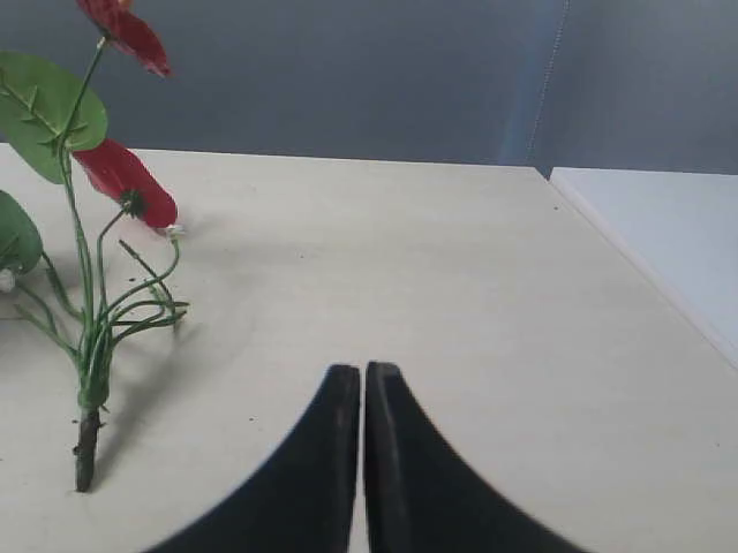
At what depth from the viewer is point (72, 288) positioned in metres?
0.454

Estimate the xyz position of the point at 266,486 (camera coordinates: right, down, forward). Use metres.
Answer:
(-0.013, 0.029, 0.073)

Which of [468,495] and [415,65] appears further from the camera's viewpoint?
[415,65]

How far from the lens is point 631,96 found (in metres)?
0.885

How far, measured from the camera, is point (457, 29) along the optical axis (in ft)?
2.761

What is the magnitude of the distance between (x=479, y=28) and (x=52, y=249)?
2.128ft

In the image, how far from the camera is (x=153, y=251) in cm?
51.4

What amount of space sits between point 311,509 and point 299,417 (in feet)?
1.008

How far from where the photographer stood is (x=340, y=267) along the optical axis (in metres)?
0.517

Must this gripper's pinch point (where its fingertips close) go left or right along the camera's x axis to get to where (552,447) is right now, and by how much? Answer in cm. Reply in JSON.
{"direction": "right", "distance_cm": 11.9}

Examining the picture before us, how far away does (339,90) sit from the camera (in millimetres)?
864

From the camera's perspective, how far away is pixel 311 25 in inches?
32.04

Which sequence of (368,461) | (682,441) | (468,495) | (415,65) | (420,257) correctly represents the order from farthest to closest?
(415,65)
(420,257)
(682,441)
(368,461)
(468,495)

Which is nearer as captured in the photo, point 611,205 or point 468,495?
point 468,495

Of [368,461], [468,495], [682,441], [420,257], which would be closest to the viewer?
[468,495]

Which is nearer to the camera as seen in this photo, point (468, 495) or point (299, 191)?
point (468, 495)

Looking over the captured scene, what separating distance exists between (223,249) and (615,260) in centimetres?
39.2

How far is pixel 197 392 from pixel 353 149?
607 millimetres

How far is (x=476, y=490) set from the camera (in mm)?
73

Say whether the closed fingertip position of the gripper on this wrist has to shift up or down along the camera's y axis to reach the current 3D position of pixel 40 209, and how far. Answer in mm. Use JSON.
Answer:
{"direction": "up", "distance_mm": 76}

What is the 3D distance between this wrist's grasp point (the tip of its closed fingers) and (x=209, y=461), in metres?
0.247

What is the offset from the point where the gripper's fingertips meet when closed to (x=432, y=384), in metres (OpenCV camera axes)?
(0.047, 0.060, 0.282)

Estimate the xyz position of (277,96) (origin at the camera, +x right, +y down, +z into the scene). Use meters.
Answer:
(-0.136, -0.239, 0.856)

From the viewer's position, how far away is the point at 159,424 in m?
0.350

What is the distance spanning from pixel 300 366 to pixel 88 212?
0.303m

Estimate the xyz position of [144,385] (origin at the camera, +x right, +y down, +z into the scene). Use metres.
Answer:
(-0.146, 0.085, 0.375)

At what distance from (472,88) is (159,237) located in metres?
0.560
